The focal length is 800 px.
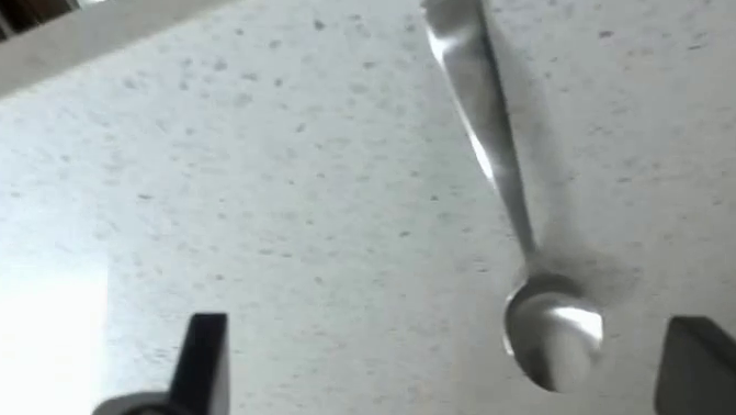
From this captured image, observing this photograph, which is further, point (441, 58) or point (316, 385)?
point (316, 385)

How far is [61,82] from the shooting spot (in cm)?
24.5

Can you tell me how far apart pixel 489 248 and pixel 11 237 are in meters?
0.184

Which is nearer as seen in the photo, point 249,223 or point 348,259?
point 249,223

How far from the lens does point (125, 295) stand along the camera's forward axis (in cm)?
31.4

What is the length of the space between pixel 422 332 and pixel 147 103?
0.167 metres

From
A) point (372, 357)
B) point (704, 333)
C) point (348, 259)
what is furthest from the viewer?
point (372, 357)

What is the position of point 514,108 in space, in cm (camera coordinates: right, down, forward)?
(4.9, -3.3, 28.1)

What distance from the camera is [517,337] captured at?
0.344 m

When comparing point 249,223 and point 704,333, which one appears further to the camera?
point 249,223

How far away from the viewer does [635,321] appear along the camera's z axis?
0.375 m

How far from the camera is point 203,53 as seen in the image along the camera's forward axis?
246 millimetres

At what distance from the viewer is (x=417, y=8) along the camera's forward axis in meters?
0.249

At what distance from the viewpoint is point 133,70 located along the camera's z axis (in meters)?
0.246

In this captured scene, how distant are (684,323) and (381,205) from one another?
0.156 m

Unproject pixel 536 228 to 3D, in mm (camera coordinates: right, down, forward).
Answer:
(65, 9, 324)

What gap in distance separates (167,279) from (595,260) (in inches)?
6.89

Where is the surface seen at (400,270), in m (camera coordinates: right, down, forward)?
(0.013, 0.026, 0.329)

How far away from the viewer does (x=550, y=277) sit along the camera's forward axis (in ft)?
1.117

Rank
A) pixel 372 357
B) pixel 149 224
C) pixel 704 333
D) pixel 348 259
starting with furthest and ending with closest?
pixel 372 357 → pixel 348 259 → pixel 149 224 → pixel 704 333

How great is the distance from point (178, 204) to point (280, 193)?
37mm

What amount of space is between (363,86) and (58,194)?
0.112m

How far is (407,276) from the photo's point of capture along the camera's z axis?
1.087 feet
